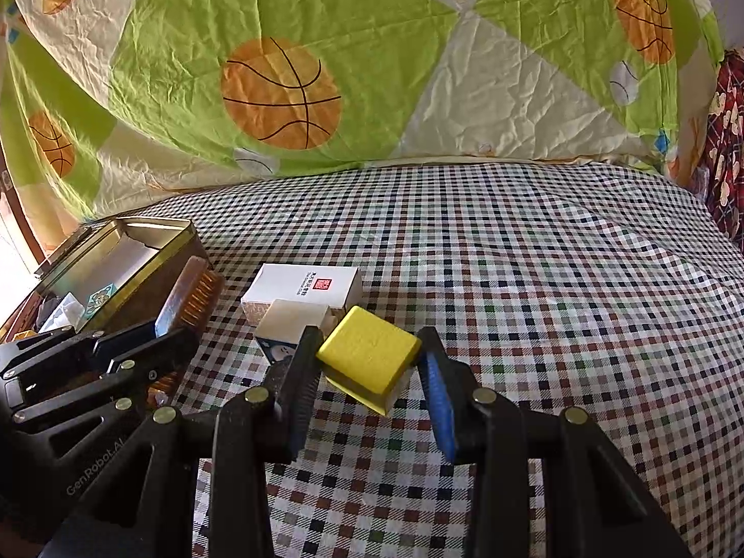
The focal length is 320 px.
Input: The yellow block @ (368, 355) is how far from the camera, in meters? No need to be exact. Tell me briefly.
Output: Along the camera's viewing axis, the yellow block @ (368, 355) is 0.10m out.
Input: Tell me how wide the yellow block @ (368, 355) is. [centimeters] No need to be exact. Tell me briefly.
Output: The real-world width of the yellow block @ (368, 355) is close to 3cm.
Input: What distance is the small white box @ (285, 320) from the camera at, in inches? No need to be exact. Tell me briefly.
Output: Seen from the camera, the small white box @ (285, 320) lies at a depth of 7in.
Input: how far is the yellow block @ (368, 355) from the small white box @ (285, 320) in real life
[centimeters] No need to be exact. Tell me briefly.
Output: A string stretched from the small white box @ (285, 320) to the yellow block @ (368, 355) would measure 9cm.
